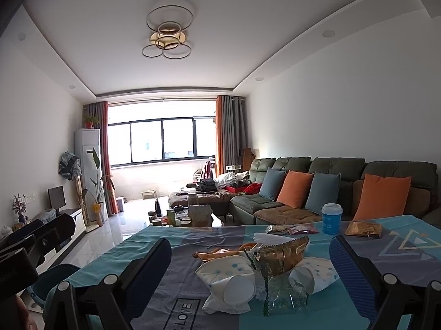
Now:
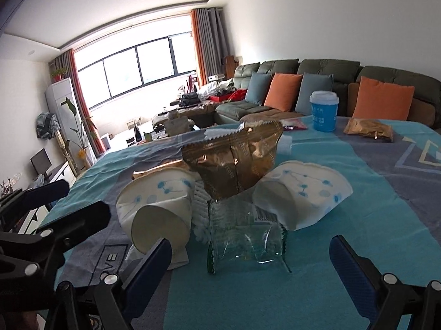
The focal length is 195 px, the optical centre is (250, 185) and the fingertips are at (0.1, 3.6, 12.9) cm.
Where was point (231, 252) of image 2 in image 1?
[277, 304]
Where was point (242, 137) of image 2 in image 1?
[289, 245]
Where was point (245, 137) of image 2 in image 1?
[290, 245]
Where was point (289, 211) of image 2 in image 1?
[310, 283]
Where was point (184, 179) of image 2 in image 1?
[248, 263]
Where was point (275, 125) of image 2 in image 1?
[305, 238]
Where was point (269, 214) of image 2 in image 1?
[299, 284]
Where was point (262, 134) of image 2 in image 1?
[298, 243]
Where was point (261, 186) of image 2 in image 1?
[294, 270]
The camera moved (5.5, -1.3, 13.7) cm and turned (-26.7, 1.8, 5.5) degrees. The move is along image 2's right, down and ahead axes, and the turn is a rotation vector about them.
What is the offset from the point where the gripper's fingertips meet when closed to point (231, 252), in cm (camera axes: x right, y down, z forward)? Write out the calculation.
Match in image 1: (277, 304)
Lens distortion: too large to triangulate
Depth by eye ≈ 14.8 cm
Right of the camera ≈ -1.5 cm
Down from the camera ≈ 5.3 cm
From the fingertips = (right, down, depth) - fingertips = (-1.5, 5.3, 14.8) - (0.1, 3.6, 12.9) = (-1.6, 1.7, 1.9) cm
Between the fingers? no
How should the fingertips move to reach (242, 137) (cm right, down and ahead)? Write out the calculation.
Match in image 1: (289, 245)
Lens distortion: small
Corrected for the turn = (289, 245) rotated by (26.7, -1.8, -5.5) degrees = (283, 148)
Shift in x = 283 - 242 = 41 px
Pixels from centre = 283 - 250 = 33 px
Depth = (focal length · move right - pixels from centre · move ahead) / shift = (195 · 5.5 - 33 · 13.7) / 41 = (1072.5 - 452.1) / 41 = 620.4 / 41 = 15.1 cm
Right of the camera = (x - centre x) · depth / focal length = (242 - 250) · 15.1 / 195 = -0.6 cm
Down from the camera = (y - centre y) · depth / focal length = (137 - 185) · 15.1 / 195 = -3.7 cm
From the fingertips = (right, down, depth) - fingertips = (-0.6, -3.7, 15.1) - (0.1, 3.6, 12.9) = (-0.7, -7.3, 2.2) cm
Between the fingers? no
